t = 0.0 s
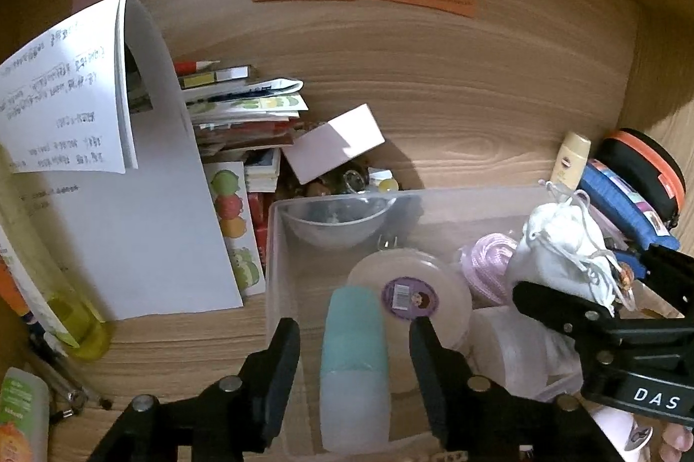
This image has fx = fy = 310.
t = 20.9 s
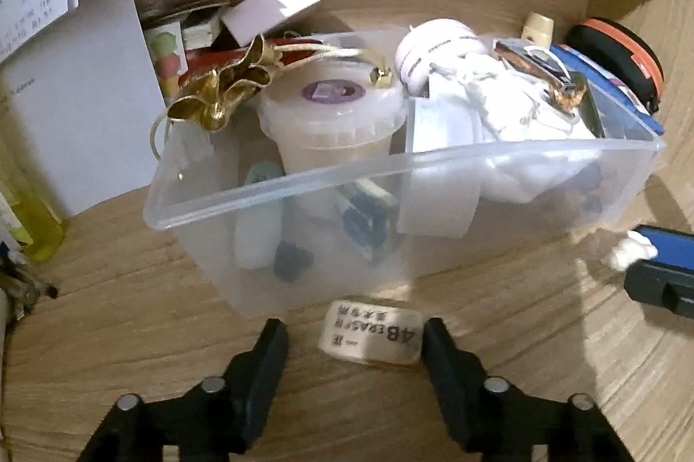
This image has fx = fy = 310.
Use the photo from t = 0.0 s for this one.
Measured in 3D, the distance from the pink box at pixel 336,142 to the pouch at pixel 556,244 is 16.0 centimetres.
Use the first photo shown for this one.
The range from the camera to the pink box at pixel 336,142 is 21.4 centimetres.
